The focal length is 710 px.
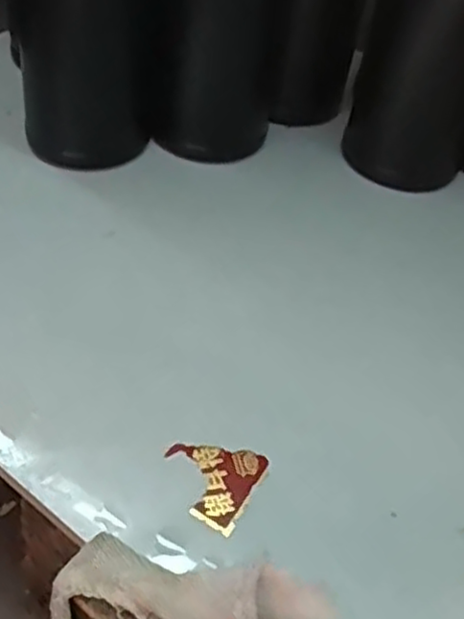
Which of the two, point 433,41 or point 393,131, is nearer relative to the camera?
point 433,41

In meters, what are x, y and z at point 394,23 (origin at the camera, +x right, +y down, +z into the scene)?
(0.100, -0.176, 0.425)

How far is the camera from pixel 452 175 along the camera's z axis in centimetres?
46.8

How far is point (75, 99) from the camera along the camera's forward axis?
1.349 feet

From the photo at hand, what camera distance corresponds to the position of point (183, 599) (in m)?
0.24

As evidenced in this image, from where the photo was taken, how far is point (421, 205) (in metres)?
0.48

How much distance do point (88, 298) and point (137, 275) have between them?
3.6 centimetres

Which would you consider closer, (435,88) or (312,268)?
(435,88)

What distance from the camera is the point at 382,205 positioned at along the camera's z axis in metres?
0.48

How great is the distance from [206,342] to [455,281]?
173mm

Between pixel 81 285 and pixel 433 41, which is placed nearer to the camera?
pixel 433 41

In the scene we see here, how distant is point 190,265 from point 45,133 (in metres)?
0.13

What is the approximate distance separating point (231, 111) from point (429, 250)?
0.531ft

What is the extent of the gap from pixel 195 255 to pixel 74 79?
138mm

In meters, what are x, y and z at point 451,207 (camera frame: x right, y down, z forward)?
(0.146, -0.069, 0.474)

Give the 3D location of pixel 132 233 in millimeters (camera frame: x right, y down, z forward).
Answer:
(-65, -50, 460)

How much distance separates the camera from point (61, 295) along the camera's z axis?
1.538 ft

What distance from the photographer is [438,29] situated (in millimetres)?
403

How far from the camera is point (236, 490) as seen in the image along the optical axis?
30.0 cm

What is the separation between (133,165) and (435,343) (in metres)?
0.23

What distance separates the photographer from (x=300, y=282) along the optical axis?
488 millimetres
